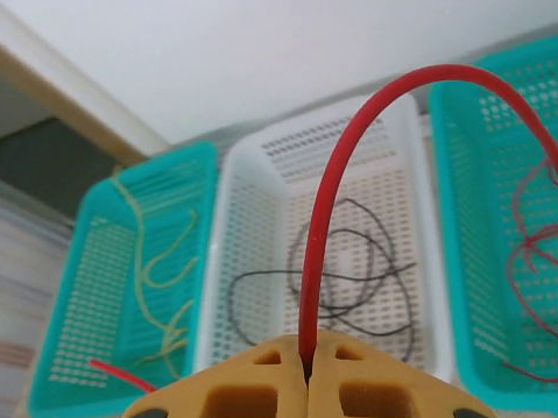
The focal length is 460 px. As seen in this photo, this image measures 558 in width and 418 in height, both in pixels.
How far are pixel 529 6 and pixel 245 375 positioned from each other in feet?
2.003

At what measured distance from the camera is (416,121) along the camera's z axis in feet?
1.615

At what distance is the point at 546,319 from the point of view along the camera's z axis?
16.88 inches

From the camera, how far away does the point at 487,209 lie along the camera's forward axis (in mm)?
507

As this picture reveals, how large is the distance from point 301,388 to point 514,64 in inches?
19.73

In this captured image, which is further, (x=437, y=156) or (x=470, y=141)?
(x=470, y=141)

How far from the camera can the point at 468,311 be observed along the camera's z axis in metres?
0.381

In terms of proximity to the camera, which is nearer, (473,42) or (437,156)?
(437,156)

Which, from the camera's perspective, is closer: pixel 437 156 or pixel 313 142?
pixel 437 156

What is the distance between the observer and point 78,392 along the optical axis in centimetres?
63.5

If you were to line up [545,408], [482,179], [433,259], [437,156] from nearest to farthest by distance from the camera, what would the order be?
[545,408] < [433,259] < [437,156] < [482,179]

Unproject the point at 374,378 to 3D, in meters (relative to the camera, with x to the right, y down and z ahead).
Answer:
(0.015, 0.027, 0.073)

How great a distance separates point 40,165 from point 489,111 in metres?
2.880

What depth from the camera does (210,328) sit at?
1.675 feet

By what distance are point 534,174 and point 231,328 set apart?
385 millimetres

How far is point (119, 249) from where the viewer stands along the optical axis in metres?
0.768

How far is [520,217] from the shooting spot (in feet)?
1.593

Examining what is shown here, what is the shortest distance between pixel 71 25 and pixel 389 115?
1.425 ft

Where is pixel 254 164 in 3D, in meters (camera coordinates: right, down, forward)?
(-0.033, -0.062, 0.636)

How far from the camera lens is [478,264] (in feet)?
1.425

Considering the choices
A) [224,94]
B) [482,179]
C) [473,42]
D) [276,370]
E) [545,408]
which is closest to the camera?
[276,370]

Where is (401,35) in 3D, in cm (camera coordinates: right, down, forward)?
(15.9, -22.6, 57.9)
